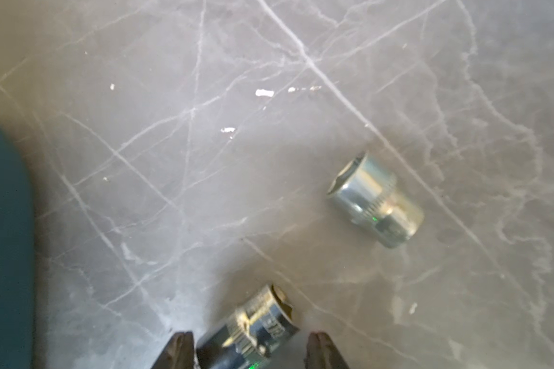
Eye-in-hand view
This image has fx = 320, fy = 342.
Operator: Check the distance from my fingertips to the chrome socket at (366, 191).
Robot: 0.056 meters
